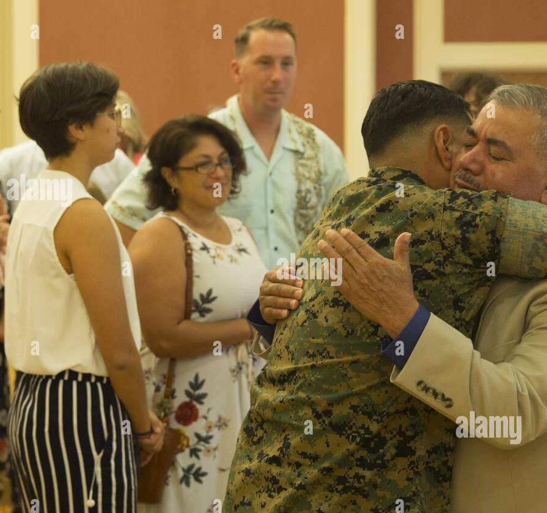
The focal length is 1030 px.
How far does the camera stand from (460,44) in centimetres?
660

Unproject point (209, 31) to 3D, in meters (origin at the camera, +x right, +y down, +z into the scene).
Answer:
(-0.36, -1.28, 5.96)

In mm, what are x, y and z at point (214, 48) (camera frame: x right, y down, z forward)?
(-339, -1193, 5994)

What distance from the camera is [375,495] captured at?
4.67ft

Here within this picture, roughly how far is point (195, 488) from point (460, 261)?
1.52 meters

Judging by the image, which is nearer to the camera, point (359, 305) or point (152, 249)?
point (359, 305)

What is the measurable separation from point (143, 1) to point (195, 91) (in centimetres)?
58

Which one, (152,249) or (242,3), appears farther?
(242,3)

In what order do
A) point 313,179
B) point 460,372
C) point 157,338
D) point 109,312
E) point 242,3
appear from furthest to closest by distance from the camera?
point 242,3, point 313,179, point 157,338, point 109,312, point 460,372

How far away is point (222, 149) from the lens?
285cm

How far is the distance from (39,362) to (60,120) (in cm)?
53

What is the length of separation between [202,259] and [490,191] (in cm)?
138

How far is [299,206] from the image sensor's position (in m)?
3.55

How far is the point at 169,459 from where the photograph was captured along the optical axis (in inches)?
106

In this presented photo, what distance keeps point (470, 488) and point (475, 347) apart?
0.20 m

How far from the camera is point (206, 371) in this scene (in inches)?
108

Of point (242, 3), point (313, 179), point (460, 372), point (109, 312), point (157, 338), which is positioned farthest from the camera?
point (242, 3)

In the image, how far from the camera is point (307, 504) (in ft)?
4.73

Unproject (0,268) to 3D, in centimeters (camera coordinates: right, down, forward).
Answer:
(-96, 4, 368)

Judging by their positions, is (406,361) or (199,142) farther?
(199,142)

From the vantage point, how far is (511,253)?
4.55 ft

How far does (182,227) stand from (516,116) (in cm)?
139

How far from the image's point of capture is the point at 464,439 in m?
1.48
